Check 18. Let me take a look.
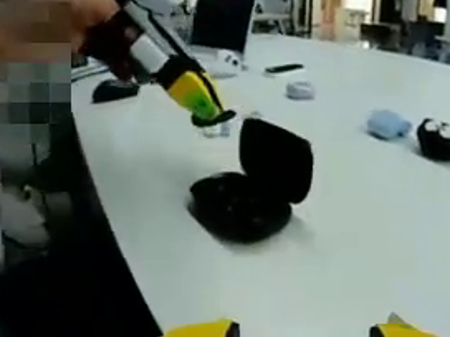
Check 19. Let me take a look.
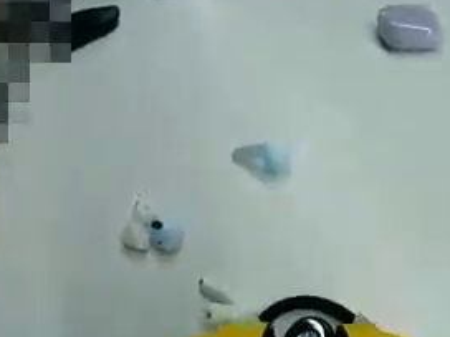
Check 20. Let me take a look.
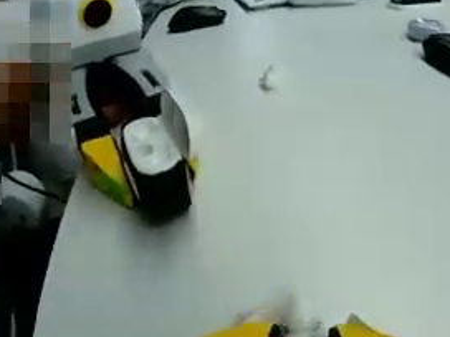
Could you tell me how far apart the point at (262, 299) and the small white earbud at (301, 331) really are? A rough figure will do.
0.02 metres.
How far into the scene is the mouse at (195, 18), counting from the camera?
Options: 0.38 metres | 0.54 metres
0.54 metres
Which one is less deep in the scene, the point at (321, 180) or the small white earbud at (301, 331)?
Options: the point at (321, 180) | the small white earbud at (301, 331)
the small white earbud at (301, 331)
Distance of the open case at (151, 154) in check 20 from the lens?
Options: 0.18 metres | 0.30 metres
0.18 metres
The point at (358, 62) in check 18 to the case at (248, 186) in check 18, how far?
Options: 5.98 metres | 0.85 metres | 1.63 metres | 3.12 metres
0.85 metres
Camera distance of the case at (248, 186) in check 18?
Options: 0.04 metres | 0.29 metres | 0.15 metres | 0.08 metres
0.29 metres
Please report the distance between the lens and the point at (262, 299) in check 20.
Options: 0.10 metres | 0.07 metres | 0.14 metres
0.14 metres
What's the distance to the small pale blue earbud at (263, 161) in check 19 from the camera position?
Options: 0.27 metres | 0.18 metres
0.18 metres
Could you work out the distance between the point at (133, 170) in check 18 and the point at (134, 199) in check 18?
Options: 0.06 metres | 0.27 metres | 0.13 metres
0.06 metres
